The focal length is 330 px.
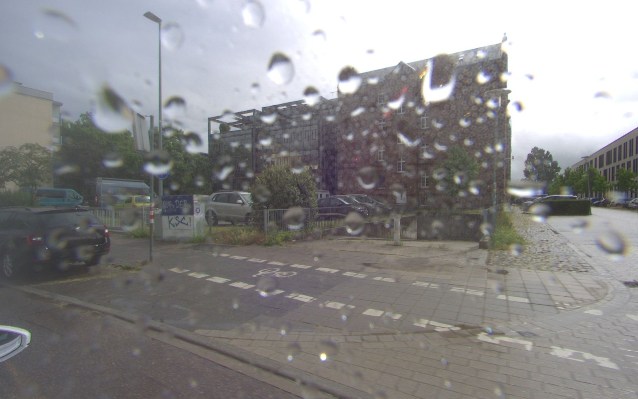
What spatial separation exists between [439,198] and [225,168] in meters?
39.8

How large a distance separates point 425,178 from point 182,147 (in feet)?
138

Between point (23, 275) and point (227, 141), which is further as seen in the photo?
point (227, 141)

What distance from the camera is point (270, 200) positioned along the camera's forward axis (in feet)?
40.3

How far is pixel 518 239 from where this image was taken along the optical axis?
11403 millimetres

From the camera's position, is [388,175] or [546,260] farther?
[388,175]

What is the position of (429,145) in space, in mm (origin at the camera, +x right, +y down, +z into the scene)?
(14575, -7632, 43031)

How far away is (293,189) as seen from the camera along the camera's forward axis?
12.4 m

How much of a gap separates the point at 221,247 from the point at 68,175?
47349 mm

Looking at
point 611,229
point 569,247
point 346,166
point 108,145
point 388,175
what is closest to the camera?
point 569,247

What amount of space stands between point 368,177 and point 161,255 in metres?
40.6

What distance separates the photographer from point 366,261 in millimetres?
8071

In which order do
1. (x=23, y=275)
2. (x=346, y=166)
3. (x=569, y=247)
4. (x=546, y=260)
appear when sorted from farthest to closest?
(x=346, y=166) > (x=569, y=247) > (x=546, y=260) > (x=23, y=275)

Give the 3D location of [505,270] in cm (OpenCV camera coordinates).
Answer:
(399, 133, 698)

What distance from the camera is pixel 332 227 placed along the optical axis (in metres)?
14.7

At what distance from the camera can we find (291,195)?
12.4 metres

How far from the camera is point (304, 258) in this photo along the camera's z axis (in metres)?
8.50

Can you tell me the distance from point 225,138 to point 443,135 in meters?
39.9

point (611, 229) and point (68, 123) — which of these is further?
point (68, 123)

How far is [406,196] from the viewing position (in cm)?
4455

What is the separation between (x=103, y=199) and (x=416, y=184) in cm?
3578

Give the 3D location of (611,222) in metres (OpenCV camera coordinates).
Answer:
(18.03, 1.00, 20.11)

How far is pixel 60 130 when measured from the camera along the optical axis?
4678 centimetres
